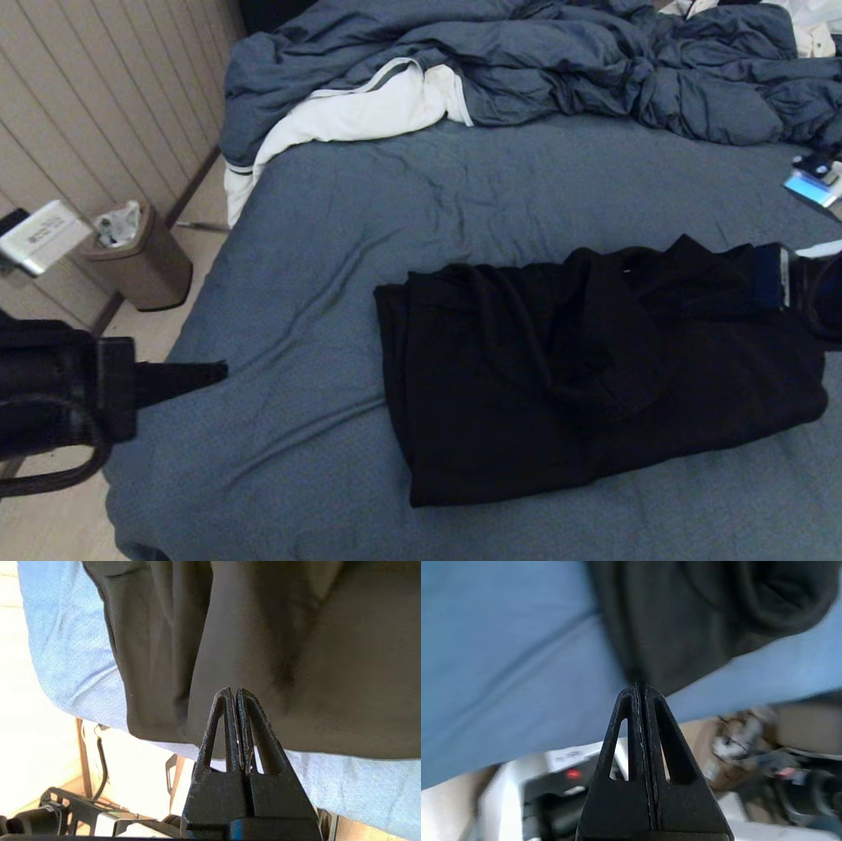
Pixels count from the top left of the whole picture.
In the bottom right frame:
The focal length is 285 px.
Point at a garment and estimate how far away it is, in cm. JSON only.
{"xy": [705, 601], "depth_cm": 41.5}
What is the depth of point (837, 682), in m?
0.730
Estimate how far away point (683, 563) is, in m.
0.384
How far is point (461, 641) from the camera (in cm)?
28.3
